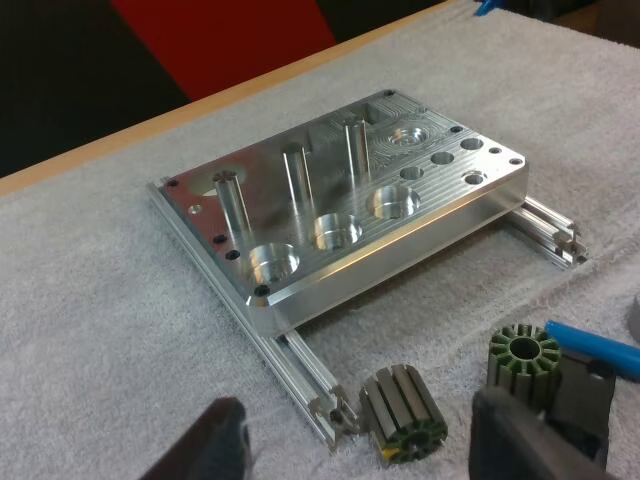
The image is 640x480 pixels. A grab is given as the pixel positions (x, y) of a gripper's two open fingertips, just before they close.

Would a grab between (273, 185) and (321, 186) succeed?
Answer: Yes

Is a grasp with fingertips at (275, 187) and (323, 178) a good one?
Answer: Yes

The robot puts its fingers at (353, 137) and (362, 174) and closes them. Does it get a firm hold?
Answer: Yes

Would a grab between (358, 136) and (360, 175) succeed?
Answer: Yes

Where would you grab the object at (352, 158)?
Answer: [[333, 158], [381, 153]]

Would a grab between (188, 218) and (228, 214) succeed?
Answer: No

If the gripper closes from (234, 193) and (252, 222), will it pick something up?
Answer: Yes

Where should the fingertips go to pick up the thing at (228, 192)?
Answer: [[208, 219], [259, 205]]

